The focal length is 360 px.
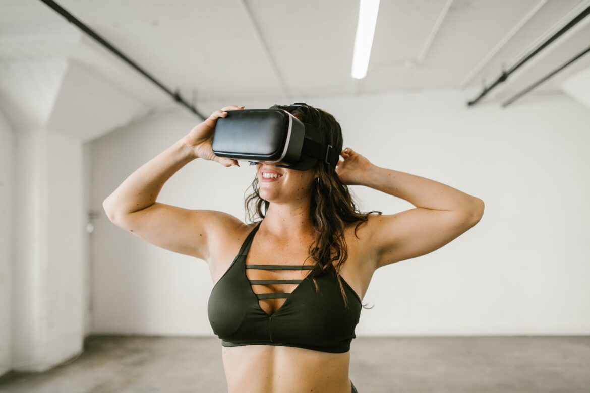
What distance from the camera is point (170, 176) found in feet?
3.86

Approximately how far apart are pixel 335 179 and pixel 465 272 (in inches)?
151

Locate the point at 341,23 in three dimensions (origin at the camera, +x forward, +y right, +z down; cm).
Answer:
(287, 37, -137)

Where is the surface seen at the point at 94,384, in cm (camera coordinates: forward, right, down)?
(325, -181, 169)

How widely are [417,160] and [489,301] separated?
1.89 metres

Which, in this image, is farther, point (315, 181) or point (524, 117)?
point (524, 117)

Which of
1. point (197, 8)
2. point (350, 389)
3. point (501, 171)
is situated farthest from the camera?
point (501, 171)

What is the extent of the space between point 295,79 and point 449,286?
3067 millimetres

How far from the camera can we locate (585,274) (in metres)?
4.29

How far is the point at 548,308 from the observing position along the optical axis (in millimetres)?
4312

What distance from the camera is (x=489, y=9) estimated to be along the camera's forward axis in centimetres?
275

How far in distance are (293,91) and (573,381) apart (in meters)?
4.02

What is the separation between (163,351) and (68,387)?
40.2 inches

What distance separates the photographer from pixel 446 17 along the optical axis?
286cm

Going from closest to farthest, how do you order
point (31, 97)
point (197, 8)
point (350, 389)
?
point (350, 389), point (197, 8), point (31, 97)

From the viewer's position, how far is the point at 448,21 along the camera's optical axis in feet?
9.61

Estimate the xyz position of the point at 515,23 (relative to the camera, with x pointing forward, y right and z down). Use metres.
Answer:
(2.96, 1.81, -1.41)

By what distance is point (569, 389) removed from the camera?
3.00 m

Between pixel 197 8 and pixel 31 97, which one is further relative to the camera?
pixel 31 97

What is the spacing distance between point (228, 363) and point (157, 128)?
14.1ft

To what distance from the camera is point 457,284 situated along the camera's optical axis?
4387 millimetres

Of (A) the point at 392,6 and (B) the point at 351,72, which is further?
(B) the point at 351,72

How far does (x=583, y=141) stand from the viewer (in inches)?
172
